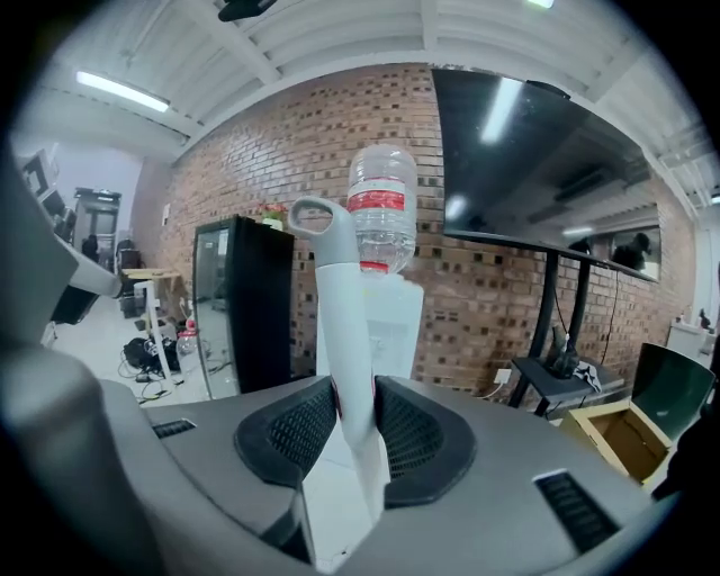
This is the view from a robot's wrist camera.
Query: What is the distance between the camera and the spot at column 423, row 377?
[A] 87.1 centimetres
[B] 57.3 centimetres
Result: A
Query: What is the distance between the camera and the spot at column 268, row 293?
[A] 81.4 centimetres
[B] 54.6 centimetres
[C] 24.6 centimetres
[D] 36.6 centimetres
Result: A
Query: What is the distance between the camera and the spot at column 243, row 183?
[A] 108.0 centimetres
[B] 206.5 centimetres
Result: A
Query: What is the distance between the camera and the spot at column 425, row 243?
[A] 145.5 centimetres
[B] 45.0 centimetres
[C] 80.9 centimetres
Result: C
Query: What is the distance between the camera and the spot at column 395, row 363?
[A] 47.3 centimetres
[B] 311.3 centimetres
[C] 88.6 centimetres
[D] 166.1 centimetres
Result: A
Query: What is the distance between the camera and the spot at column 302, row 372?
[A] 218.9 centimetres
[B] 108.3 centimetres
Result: B
